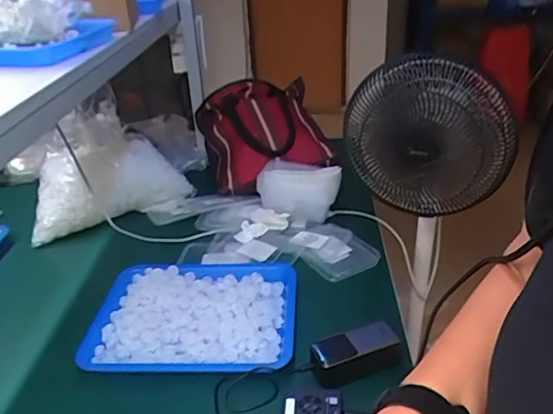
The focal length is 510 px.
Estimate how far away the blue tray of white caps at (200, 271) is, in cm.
84.4
